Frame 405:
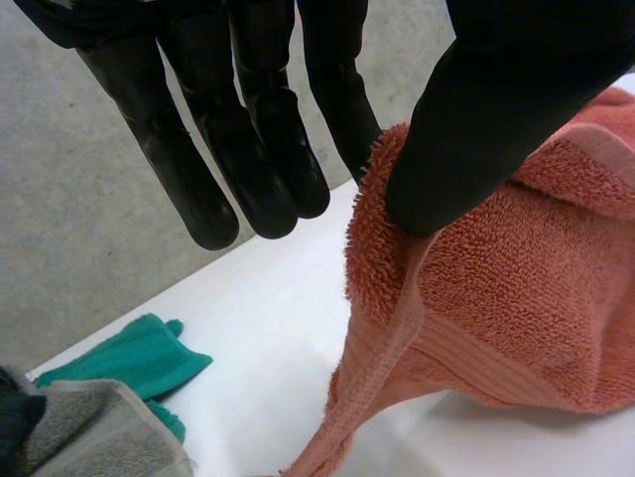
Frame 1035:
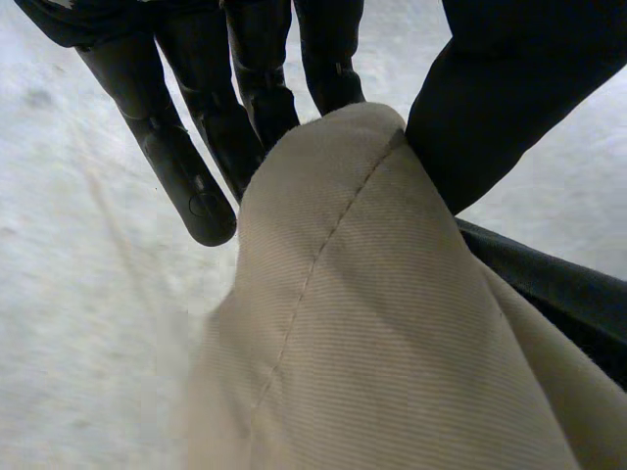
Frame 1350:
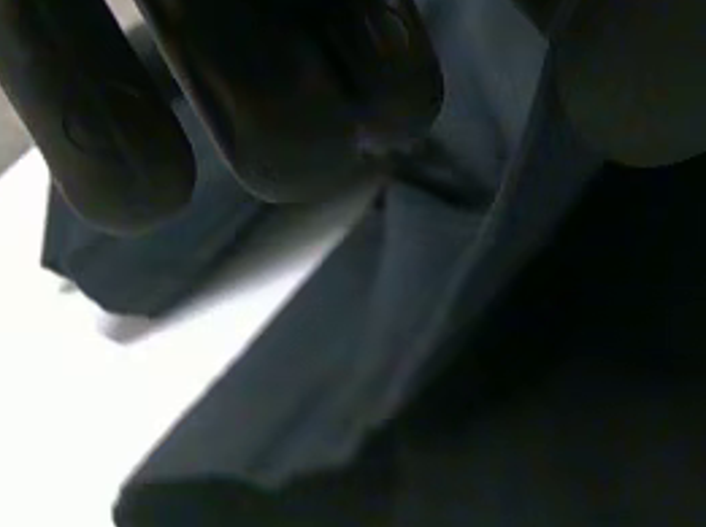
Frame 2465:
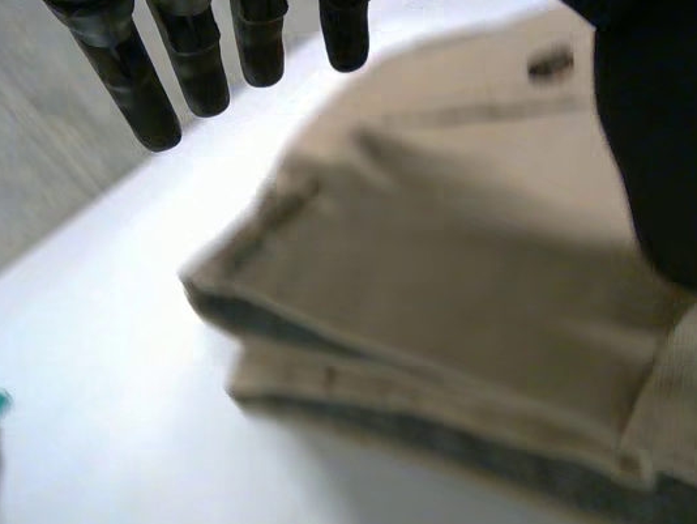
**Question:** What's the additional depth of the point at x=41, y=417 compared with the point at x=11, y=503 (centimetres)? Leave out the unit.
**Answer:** 4.5

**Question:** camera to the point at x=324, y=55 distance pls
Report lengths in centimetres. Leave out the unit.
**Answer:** 59.4

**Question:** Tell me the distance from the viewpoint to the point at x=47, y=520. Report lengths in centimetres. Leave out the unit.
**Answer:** 21.8

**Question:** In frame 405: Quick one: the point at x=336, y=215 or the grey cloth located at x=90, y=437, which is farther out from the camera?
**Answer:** point at x=336, y=215

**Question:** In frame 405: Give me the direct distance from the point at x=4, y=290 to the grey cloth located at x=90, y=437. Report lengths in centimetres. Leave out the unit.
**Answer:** 40.7

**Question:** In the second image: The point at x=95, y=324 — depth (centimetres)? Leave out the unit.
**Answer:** 54.2

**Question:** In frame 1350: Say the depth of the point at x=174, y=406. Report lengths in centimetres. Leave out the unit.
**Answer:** 35.8

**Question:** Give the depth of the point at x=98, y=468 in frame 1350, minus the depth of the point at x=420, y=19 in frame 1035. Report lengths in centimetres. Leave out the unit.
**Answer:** -97.3

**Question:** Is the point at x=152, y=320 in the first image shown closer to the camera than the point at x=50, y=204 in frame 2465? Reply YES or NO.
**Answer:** YES.

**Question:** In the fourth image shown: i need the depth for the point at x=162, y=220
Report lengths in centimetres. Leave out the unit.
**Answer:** 42.9

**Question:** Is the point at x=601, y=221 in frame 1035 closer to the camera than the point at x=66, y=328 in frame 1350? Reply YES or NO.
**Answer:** NO.

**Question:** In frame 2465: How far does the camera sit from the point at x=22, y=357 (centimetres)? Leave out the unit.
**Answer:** 35.3

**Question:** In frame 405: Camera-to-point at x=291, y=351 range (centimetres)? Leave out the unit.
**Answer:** 35.9

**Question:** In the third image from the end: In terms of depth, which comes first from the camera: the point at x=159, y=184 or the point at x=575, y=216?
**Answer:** point at x=159, y=184

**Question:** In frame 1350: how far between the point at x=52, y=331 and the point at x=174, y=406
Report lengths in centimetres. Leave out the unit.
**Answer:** 12.8

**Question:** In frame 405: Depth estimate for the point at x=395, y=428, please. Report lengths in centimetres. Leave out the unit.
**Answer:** 24.8

